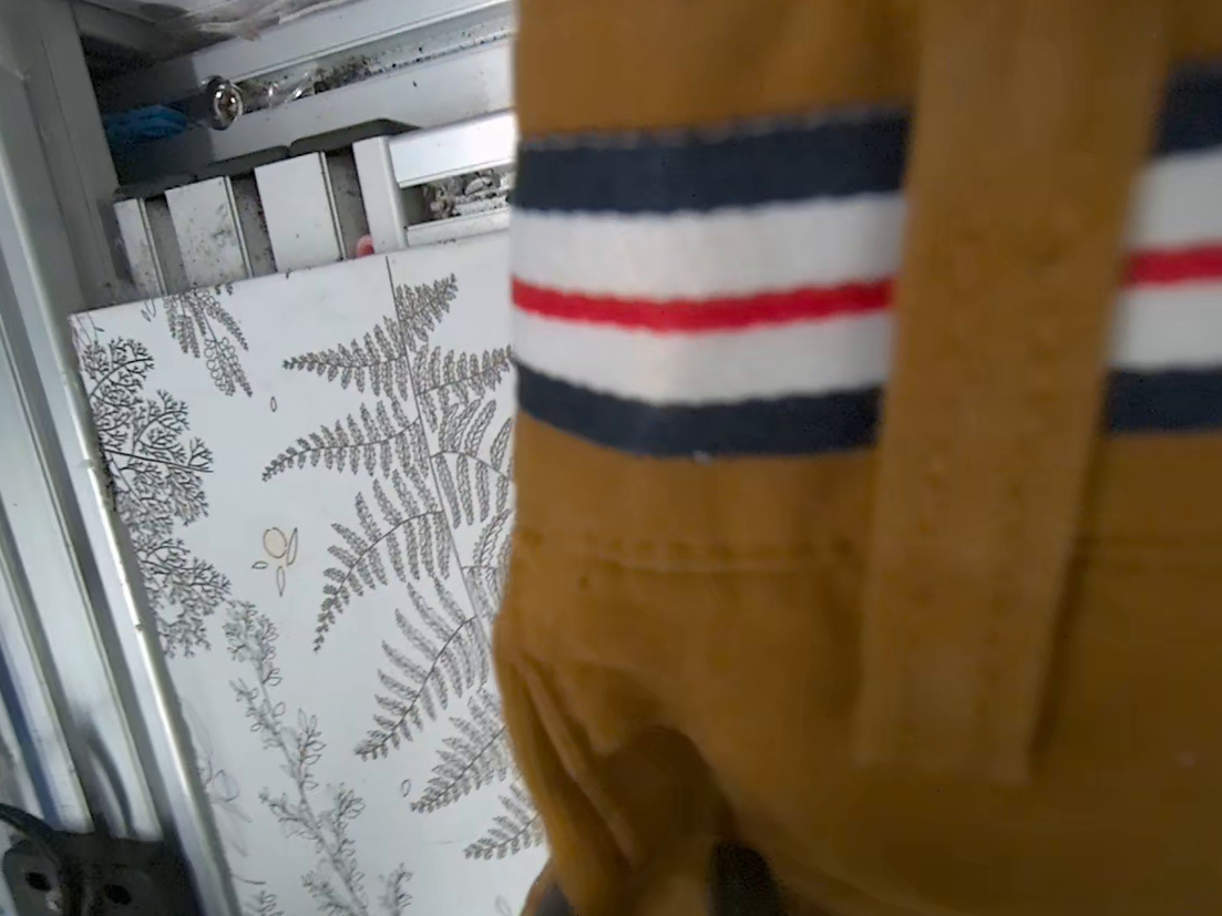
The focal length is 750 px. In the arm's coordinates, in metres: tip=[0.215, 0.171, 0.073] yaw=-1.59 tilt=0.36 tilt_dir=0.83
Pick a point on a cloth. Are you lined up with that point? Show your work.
Cloth: at (1102, 253)
Going straight down, the gripper lands at: (732, 629)
Offset right in the image ≈ 0.040 m
Offset up in the image ≈ 0.072 m
Image right, in the arm's axes = (cos(yaw), sin(yaw)) = (cos(-1.59), sin(-1.59)) = (-0.019, -1.000)
Image up, in the arm's axes = (-sin(yaw), cos(yaw)) = (1.000, -0.019)
Move = offset right × image right + offset up × image up = 0.040 × (-0.019, -1.000) + 0.072 × (1.000, -0.019) = (0.071, -0.041) m
Target = tip + move = (0.215, 0.171) + (0.071, -0.041) = (0.286, 0.130) m
Distance to move = √(0.071² + (-0.041)²) = 0.082 m
Lined up (within 0.02 m)? 0.082 ≥ 0.02, so no
